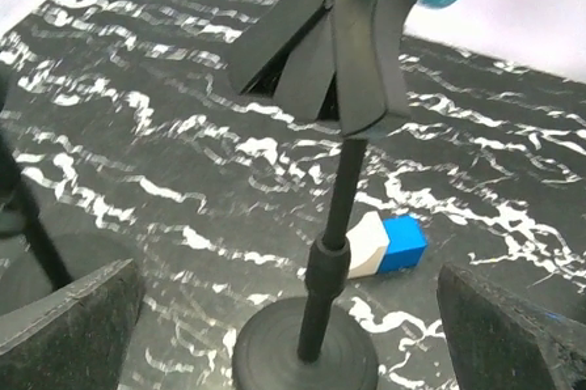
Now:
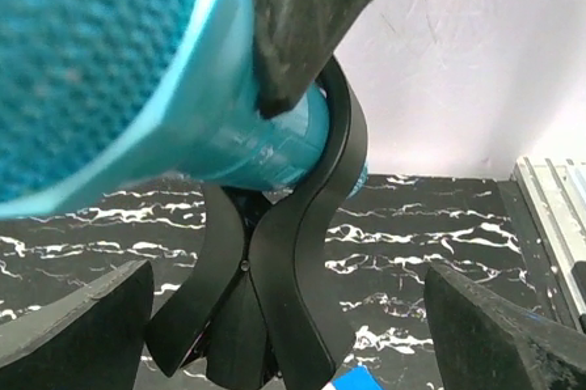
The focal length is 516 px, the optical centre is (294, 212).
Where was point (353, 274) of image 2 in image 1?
[430, 141]
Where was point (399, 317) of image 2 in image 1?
[462, 191]
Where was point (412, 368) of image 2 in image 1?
[459, 236]
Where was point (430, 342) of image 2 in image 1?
[484, 221]
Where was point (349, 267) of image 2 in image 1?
[428, 134]
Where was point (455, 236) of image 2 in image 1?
[546, 134]
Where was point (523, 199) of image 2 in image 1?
out of view
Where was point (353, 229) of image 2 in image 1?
[444, 101]
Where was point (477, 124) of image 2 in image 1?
out of view
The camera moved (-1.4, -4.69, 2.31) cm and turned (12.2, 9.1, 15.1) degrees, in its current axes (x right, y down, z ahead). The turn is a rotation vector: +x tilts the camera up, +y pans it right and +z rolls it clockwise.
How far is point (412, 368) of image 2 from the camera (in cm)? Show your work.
Same point in image 1: (459, 236)
Lens distortion: small
Corrected for the turn = (459, 236) rotated by (-12.2, -9.1, -15.1) degrees = (391, 311)
Shift in y = 311 - 368 = -57 px
Pixels from centre = 311 - 212 = 99 px
Depth = (focal length * move down - pixels from centre * move ahead) / shift = (516 * (-4.69) - 99 * 2.31) / (-57) = (-2420.04 - 228.69) / (-57) = -2648.73 / (-57) = 46.5 cm
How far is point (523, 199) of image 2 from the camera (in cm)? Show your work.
Same point in image 1: out of view, so can't triangulate
Depth ~ 66.0 cm
